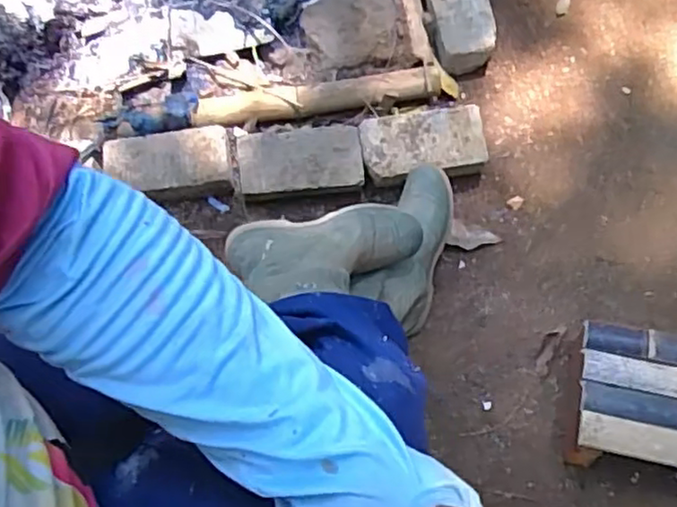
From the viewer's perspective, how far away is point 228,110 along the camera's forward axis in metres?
1.227

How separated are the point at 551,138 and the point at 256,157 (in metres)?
0.543

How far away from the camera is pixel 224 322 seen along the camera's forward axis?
360 mm

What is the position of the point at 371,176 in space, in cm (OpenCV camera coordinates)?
(5.8, -13.5, 116.9)

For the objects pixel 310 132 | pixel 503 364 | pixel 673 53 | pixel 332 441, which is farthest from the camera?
pixel 673 53

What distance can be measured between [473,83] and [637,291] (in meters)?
0.504

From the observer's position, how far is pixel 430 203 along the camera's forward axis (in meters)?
1.090

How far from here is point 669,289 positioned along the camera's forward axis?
109.9cm

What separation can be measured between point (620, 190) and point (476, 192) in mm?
252

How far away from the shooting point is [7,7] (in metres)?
1.416

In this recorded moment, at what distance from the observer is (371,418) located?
0.361 m

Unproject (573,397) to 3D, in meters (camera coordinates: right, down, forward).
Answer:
(0.359, 0.220, 1.029)

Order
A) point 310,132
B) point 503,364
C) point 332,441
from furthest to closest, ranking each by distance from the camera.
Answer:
point 310,132 → point 503,364 → point 332,441

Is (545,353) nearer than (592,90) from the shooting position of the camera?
Yes

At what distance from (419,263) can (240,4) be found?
609 millimetres

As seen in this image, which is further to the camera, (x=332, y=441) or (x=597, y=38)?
(x=597, y=38)

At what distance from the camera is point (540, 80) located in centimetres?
131.1

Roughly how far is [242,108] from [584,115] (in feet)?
2.096

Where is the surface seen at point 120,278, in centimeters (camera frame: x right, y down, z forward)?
(-11.3, 1.3, 34.9)

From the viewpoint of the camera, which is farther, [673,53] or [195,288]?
[673,53]

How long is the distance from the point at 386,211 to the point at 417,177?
0.183 meters

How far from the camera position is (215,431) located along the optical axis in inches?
13.88

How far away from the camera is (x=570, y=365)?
106.1cm
